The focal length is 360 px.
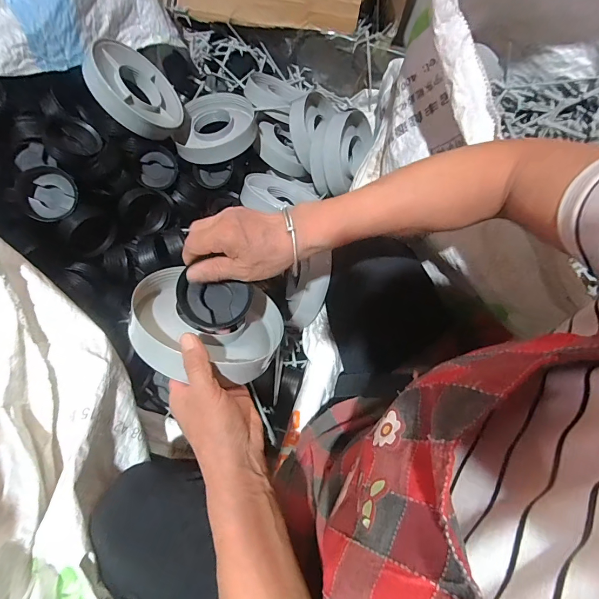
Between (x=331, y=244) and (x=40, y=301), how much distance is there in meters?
0.355

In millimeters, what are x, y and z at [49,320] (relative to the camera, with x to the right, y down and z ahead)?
(-305, 26, 409)

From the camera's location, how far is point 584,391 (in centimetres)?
20.1

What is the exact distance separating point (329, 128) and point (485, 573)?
65.8 cm

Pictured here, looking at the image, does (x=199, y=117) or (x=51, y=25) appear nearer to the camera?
(x=51, y=25)

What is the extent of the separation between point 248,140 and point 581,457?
25.50 inches

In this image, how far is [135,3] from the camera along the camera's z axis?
0.592 m

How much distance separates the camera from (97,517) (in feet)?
1.052

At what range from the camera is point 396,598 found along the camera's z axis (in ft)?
0.607

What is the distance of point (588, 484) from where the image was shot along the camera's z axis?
17.0cm

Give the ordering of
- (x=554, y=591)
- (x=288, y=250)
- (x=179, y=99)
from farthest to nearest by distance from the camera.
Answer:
(x=179, y=99), (x=288, y=250), (x=554, y=591)

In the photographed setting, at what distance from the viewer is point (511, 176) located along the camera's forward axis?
310 mm

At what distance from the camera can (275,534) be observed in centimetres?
27.2

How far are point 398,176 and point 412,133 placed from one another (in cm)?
26.5

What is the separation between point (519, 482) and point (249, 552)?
18.4 centimetres

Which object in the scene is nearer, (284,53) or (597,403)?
(597,403)

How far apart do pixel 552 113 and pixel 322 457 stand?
0.622m

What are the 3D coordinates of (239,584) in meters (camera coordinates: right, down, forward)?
(-0.044, 0.200, 0.243)

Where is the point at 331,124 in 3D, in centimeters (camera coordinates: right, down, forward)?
(5.4, -31.6, 66.0)

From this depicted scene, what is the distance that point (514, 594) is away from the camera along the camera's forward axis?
0.159 metres

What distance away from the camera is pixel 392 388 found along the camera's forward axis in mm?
444

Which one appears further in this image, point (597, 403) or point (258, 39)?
point (258, 39)

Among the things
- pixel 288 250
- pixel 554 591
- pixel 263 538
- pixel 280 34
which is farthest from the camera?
pixel 280 34
